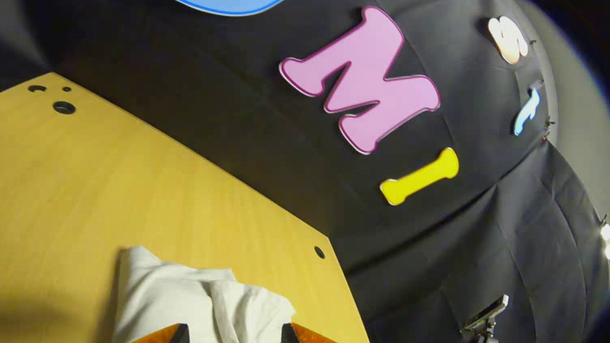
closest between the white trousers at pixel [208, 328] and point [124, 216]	the white trousers at pixel [208, 328]
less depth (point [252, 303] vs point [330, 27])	point [252, 303]
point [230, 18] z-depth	40 centimetres
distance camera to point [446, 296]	86 centimetres
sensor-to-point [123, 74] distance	44 centimetres
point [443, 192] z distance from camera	90 centimetres
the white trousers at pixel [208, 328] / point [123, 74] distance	59 centimetres
